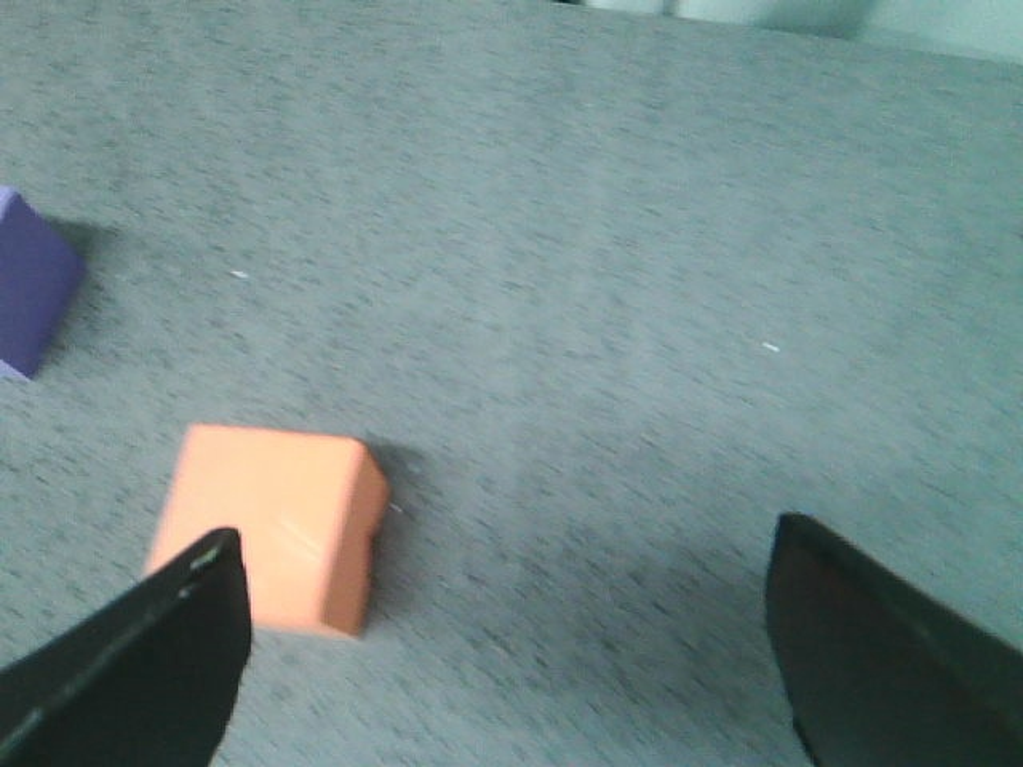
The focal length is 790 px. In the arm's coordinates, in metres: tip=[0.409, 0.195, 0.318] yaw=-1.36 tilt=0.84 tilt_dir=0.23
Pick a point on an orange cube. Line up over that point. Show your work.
Orange cube: pixel (304, 496)
Going straight down, the gripper lands at: (542, 697)
Gap right in the picture ≈ -0.076 m
Gap up in the picture ≈ 0.057 m
Picture right, in the arm's axes = (cos(yaw), sin(yaw)) = (cos(-1.36), sin(-1.36)) = (0.209, -0.978)
Picture up, in the arm's axes = (-sin(yaw), cos(yaw)) = (0.978, 0.209)
Move = gap right × picture right + gap up × picture up = -0.076 × (0.209, -0.978) + 0.057 × (0.978, 0.209) = (0.040, 0.086) m
Target = tip + move = (0.409, 0.195) + (0.040, 0.086) = (0.449, 0.281) m
Length of the move = √(0.040² + 0.086²) = 0.095 m
Already lined up (within 0.02 m)? 0.095 ≥ 0.02, so no
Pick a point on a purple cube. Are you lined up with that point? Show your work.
Purple cube: pixel (40, 267)
Going straight down, the gripper lands at: (542, 697)
Gap right in the picture ≈ -0.204 m
Gap up in the picture ≈ 0.168 m
Picture right, in the arm's axes = (cos(yaw), sin(yaw)) = (cos(-1.36), sin(-1.36)) = (0.209, -0.978)
Picture up, in the arm's axes = (-sin(yaw), cos(yaw)) = (0.978, 0.209)
Move = gap right × picture right + gap up × picture up = -0.204 × (0.209, -0.978) + 0.168 × (0.978, 0.209) = (0.122, 0.235) m
Target = tip + move = (0.409, 0.195) + (0.122, 0.235) = (0.531, 0.430) m
Length of the move = √(0.122² + 0.235²) = 0.265 m
Lined up (within 0.02 m)? 0.265 ≥ 0.02, so no
